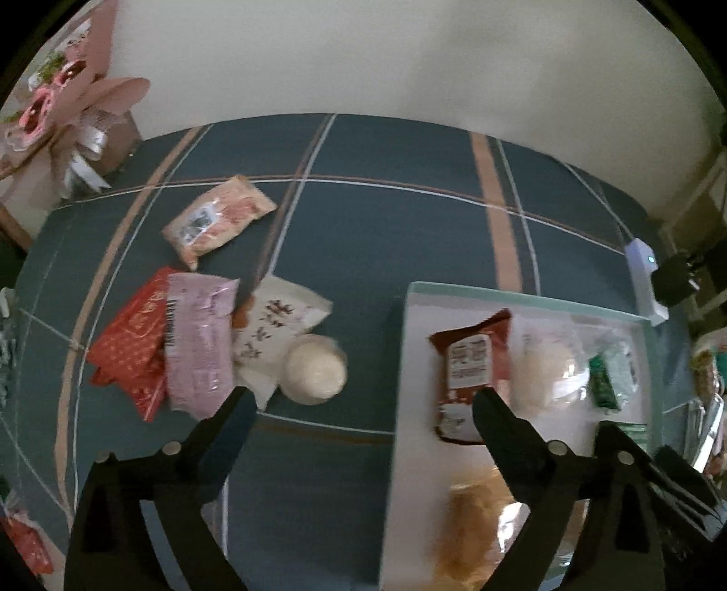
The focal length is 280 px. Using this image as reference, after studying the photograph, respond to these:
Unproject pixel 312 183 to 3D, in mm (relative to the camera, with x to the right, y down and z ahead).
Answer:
(-50, -129, 260)

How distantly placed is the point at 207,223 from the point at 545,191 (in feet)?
1.264

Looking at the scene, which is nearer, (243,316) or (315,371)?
(315,371)

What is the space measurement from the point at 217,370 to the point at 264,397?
0.037 metres

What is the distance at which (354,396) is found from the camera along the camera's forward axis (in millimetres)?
185

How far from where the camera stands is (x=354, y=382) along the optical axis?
188 mm

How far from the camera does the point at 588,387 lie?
18.3cm

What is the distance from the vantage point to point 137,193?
0.268 metres

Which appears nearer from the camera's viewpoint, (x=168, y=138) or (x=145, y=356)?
(x=145, y=356)

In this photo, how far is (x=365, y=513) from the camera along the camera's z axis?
0.500ft

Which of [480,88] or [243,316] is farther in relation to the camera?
[480,88]

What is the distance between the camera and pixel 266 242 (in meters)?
0.231

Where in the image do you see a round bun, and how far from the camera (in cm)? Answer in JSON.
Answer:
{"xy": [315, 373], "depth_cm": 15.0}

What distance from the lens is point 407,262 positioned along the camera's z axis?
0.225 meters

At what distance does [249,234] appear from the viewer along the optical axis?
0.235 meters

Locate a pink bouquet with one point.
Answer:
(68,114)

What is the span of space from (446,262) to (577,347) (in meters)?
0.128

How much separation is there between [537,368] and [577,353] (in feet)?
0.124

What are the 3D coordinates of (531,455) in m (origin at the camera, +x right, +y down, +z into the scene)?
(0.049, 0.041, 0.061)
